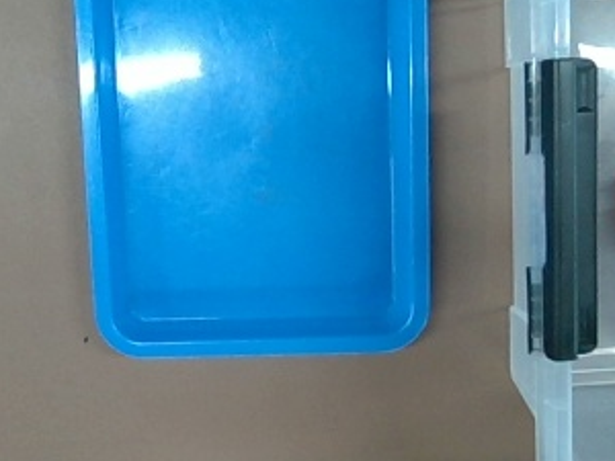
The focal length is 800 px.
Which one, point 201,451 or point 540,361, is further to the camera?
point 201,451

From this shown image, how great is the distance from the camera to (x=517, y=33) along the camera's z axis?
60.2 cm

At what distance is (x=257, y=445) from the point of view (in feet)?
2.201

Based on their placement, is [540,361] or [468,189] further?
[468,189]

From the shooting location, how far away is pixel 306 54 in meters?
0.633

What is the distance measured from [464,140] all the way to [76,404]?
0.389m

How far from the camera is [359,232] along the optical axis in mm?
651

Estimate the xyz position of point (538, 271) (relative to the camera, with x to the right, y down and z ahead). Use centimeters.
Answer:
(14.0, 2.5, 49.5)

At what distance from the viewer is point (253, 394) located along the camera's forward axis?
0.665 metres

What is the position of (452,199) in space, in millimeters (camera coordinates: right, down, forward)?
(115, -24, 652)

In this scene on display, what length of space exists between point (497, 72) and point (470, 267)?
15.6 centimetres

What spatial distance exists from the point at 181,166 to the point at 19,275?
0.164 m

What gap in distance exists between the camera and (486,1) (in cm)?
63.4

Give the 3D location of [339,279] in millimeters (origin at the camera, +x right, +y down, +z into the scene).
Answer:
(25, 41, 655)

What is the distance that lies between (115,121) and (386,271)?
25.0cm

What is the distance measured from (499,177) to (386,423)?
22.3cm

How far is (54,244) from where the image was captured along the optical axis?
0.645 m

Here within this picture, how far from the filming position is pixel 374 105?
64.0 centimetres

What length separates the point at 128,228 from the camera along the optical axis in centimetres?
64.4

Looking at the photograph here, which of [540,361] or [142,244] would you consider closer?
[540,361]

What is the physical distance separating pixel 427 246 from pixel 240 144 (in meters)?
0.169
